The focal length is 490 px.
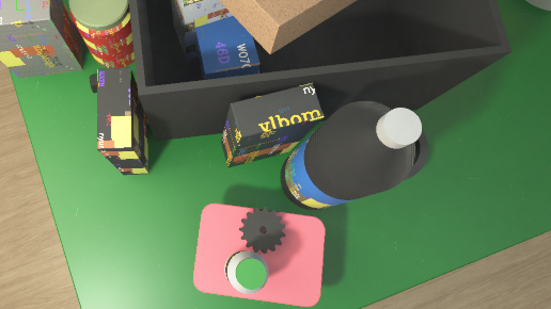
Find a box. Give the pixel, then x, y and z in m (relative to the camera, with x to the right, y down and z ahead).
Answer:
[269,124], at (-0.007, -0.031, 0.504)

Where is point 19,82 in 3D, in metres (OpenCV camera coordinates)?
(-0.371, -0.104, 0.663)

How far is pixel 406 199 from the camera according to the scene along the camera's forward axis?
2.371 ft

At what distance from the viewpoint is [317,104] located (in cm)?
51.6

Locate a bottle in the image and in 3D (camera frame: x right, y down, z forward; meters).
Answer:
(351, 156), at (0.065, 0.001, 0.448)

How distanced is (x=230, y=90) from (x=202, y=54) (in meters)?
0.116

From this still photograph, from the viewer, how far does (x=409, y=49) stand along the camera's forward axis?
2.380ft

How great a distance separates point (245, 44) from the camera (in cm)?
60.3

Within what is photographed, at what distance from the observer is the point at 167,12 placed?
715 mm

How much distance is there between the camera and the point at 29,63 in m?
0.621

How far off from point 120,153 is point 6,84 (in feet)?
3.243

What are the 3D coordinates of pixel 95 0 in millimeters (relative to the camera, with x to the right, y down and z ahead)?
(-216, -186, 557)

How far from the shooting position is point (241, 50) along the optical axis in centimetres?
59.9

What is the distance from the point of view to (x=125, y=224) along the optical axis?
2.145 ft

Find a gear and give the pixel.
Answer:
(269, 232)
